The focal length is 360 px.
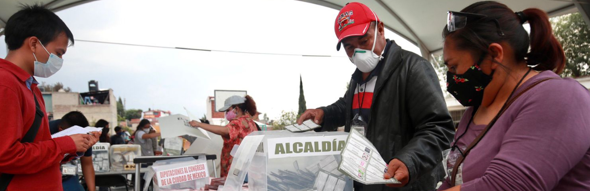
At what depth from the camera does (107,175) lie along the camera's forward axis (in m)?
5.63

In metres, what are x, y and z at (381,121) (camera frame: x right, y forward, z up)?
(0.40, 1.68, -0.12)

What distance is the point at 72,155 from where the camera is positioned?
2.07m

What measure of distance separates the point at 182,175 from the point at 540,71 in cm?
216

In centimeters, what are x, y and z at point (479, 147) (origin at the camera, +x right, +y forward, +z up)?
(54, 106, -15)

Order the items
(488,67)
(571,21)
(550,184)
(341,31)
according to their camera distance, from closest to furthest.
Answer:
(550,184) < (488,67) < (341,31) < (571,21)

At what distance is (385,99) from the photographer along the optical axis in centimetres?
168

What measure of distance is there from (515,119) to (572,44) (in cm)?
1862

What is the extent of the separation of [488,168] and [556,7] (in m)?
10.4

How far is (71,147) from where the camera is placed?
1.81 m

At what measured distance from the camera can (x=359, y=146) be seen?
3.87 feet

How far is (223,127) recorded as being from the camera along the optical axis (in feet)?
14.0

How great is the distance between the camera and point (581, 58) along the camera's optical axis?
595 inches

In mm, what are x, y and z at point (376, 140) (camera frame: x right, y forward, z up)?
(375, 1689, -208)

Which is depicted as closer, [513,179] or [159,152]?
[513,179]

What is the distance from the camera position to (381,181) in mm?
1127

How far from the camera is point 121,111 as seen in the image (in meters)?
47.0

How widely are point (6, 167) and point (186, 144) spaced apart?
28.2 ft

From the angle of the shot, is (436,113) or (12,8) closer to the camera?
(436,113)

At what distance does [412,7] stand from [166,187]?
9.69 metres

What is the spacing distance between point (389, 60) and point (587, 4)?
393 inches

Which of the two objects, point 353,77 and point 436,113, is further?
point 353,77

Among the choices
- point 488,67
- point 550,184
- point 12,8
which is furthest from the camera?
point 12,8
